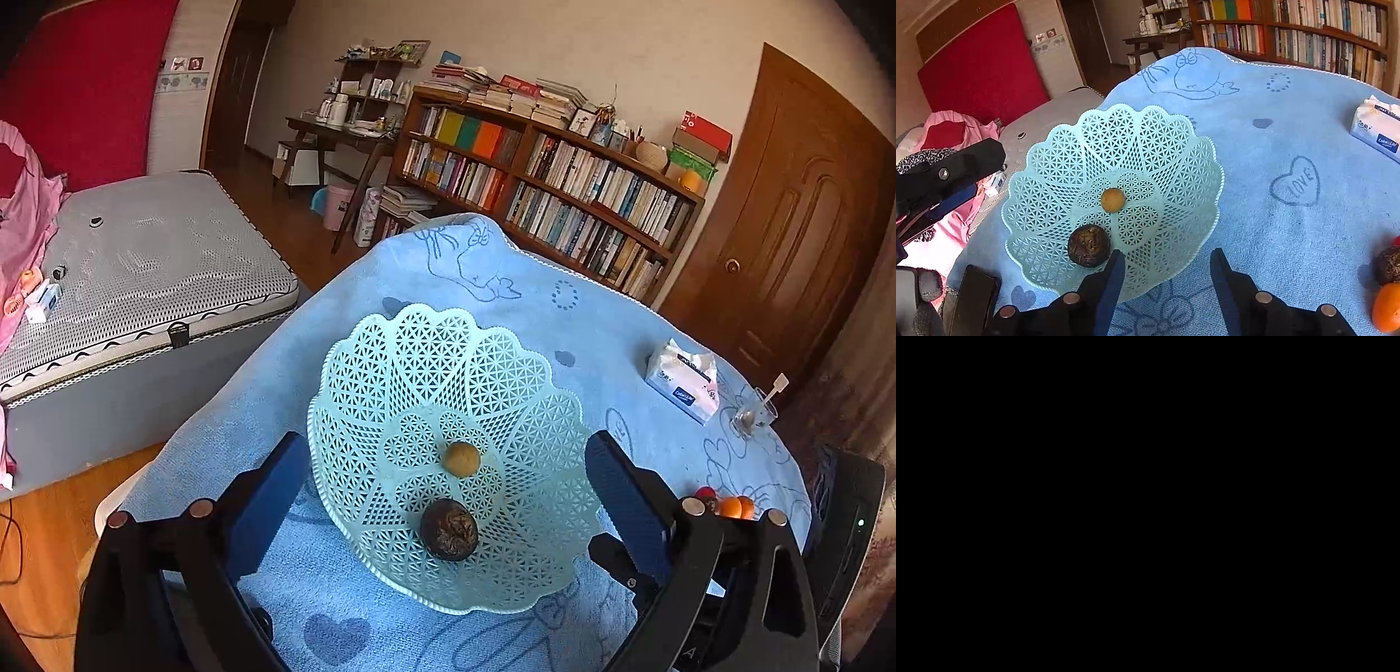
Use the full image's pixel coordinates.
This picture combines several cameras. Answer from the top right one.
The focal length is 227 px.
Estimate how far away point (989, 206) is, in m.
0.92
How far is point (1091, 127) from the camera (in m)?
0.25
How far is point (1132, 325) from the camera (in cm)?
15.6
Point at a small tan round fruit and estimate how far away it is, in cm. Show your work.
Position in the image: (1113, 200)
Edge pixels: (1100, 200), (1126, 200)
Size in pixels = 1126 − 1100 = 26 px
Physical size ≈ 2.6 cm
Distance from the camera = focal length × physical size / size in pixels = 227 × 2.6 / 26 = 22.7 cm
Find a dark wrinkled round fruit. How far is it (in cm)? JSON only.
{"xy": [1089, 245], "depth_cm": 18.5}
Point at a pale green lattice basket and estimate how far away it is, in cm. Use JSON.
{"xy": [1082, 145], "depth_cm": 25.6}
